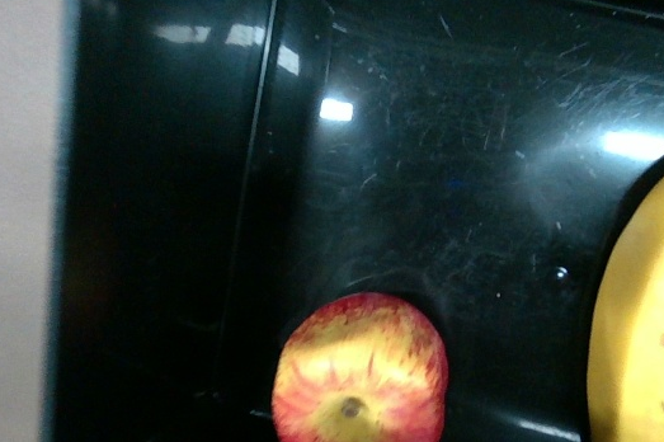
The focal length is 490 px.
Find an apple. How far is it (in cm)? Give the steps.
Position in the image: (359, 390)
Endpoints: (273, 383), (444, 400)
Apparent size = √((444 − 273)² + (400 − 383)²) = 172 px
Physical size ≈ 6.3 cm
Distance from the camera = focal length × physical size / apparent size = 490 × 6.3 / 172 = 17.9 cm
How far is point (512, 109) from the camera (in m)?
0.204
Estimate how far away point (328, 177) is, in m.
0.221
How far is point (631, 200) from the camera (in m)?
0.205
